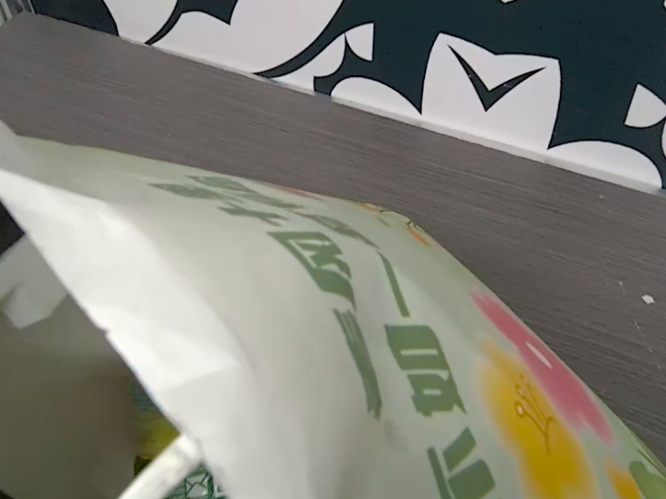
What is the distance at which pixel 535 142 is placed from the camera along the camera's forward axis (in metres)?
0.548

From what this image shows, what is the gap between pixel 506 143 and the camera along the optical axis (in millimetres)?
563

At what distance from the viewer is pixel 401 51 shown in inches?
21.87

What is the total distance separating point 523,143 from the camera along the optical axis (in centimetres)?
55.4

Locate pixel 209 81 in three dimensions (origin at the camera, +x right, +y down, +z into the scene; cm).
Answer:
(-12.5, -16.1, 60.8)

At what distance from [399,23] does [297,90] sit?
117 mm

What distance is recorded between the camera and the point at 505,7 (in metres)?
0.486

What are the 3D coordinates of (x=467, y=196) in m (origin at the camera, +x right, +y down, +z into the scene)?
(0.109, -0.042, 0.492)

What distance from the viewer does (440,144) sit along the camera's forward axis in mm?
533

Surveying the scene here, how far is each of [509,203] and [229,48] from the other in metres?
0.347

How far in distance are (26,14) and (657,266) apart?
0.706m

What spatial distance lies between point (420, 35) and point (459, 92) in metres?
0.062

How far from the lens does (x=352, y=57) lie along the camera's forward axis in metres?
0.584

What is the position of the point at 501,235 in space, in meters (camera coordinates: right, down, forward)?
(0.128, -0.011, 0.462)

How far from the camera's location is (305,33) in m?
0.593

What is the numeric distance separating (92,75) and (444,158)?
0.369 meters

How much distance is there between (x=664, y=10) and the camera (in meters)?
0.433
